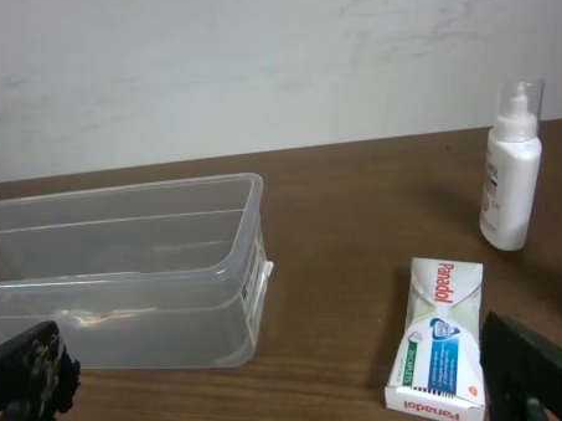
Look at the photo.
Is the small white bottle near (x=514, y=143) closer to the image's left edge than to its right edge? no
Should a hand pushing the small white bottle near (x=514, y=143) toward the gripper rest on its left side, camera's view? no
